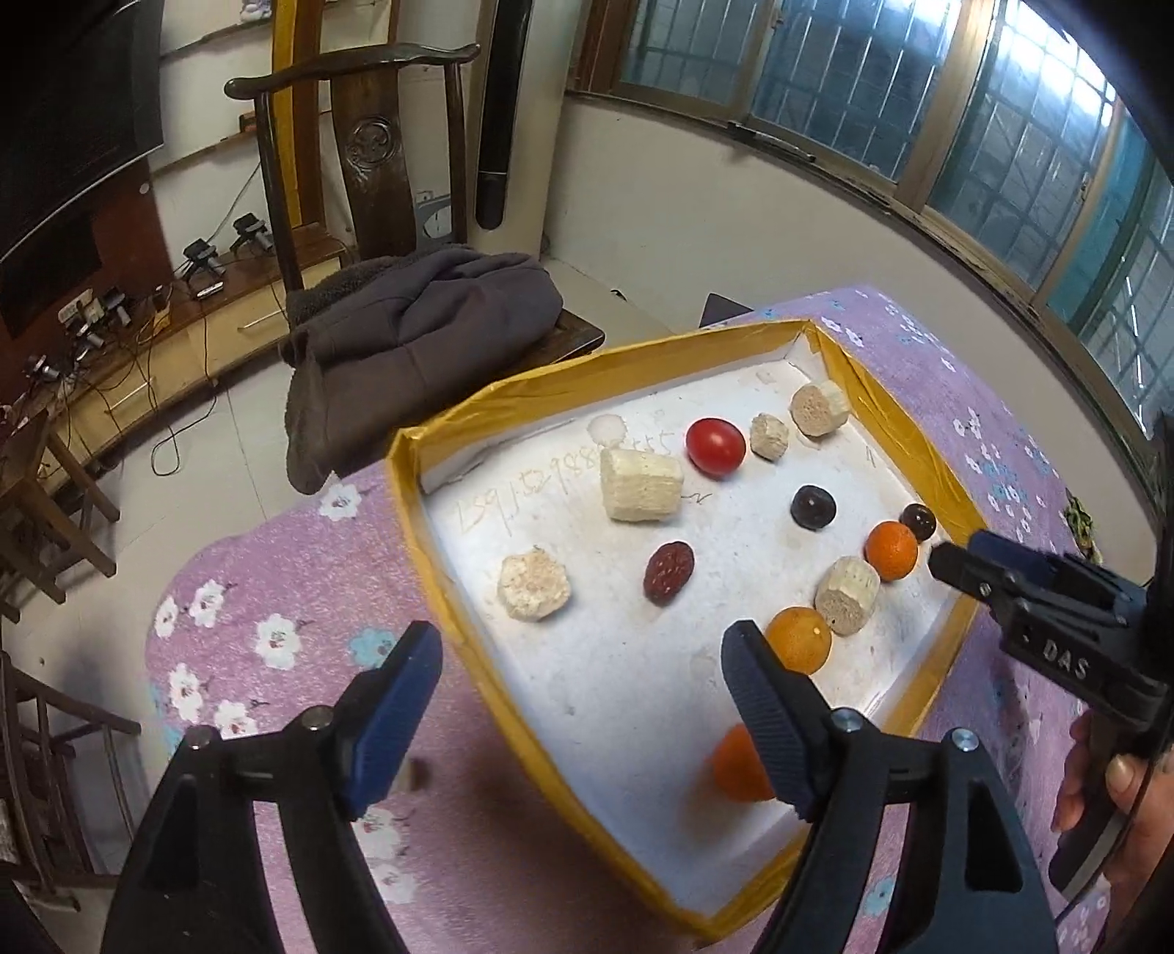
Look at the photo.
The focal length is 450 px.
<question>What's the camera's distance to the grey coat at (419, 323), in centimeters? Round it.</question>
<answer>59 cm or so.</answer>
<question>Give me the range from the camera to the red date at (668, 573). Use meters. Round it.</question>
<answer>0.19 m from the camera.</answer>
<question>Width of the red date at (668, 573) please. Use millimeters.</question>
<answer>Something like 19 mm.</answer>
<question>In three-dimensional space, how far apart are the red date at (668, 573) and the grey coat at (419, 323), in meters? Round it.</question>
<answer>Close to 0.57 m.</answer>
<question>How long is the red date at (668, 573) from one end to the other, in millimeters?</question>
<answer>Looks like 30 mm.</answer>
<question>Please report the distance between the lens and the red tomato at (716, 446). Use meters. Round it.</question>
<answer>It's 0.22 m away.</answer>
